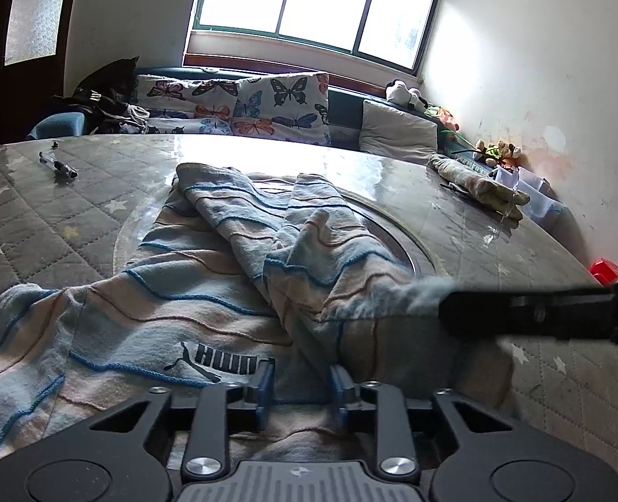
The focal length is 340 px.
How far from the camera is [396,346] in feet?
0.49

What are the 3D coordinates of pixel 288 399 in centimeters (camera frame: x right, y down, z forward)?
(-1.0, 7.6, 16.0)

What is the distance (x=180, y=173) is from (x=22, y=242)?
174 mm

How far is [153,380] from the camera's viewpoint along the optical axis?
0.471 feet

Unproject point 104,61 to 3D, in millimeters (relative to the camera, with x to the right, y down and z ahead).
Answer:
(-1224, -1214, 1522)

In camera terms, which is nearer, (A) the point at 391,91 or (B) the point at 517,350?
(B) the point at 517,350

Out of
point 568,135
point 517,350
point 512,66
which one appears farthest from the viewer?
point 512,66

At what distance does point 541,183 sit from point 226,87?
1.85 meters

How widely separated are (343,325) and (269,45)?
2773mm

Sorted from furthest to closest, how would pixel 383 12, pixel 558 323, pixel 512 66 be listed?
pixel 383 12 > pixel 512 66 > pixel 558 323

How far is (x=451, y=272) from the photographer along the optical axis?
327mm

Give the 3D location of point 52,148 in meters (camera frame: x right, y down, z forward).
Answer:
(-0.418, -0.186, 0.413)

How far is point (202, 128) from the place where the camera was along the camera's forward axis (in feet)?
5.26

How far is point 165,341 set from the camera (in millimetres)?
168

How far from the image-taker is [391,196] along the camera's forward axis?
47.1 centimetres

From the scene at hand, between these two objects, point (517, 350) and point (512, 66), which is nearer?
point (517, 350)

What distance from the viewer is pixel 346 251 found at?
0.682ft

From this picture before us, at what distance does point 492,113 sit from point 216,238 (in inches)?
99.94

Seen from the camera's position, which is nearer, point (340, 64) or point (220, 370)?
point (220, 370)

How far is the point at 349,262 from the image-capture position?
0.20m

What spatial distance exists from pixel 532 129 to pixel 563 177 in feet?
1.33

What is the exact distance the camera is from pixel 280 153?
531 millimetres

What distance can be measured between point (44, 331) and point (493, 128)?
264.7cm
